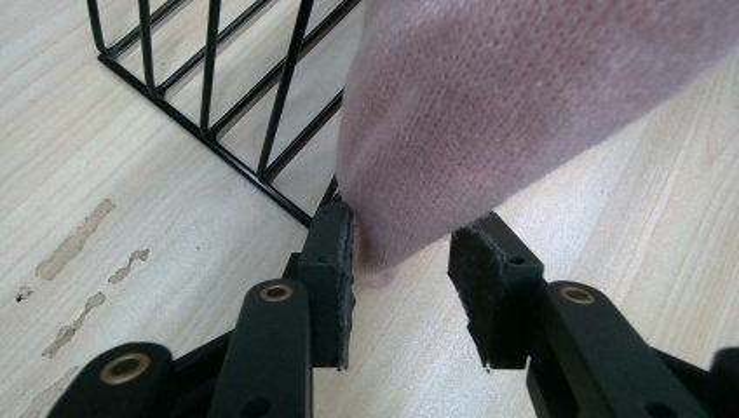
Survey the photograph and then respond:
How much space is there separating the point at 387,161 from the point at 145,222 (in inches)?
5.50

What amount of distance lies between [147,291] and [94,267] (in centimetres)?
2.4

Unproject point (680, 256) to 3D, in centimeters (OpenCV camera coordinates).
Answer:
(15.3, 2.4, 18.5)

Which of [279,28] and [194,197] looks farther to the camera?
[279,28]

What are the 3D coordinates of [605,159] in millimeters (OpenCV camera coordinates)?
(122, -26, 194)

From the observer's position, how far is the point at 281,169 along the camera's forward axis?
0.570ft

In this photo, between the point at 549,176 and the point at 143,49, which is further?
the point at 549,176

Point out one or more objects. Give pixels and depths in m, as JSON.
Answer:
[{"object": "pink knit cloth", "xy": [523, 105], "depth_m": 0.058}]

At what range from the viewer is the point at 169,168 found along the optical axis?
6.64 inches

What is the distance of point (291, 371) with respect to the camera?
53mm

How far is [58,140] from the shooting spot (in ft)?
0.55

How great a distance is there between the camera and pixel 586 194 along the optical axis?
18.8 cm

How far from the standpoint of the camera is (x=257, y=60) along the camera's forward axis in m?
0.19

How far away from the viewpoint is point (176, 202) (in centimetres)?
16.5

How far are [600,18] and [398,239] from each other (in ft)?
0.16

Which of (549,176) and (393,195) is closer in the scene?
(393,195)

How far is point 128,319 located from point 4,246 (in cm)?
6.0

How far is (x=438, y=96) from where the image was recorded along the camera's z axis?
6.3cm
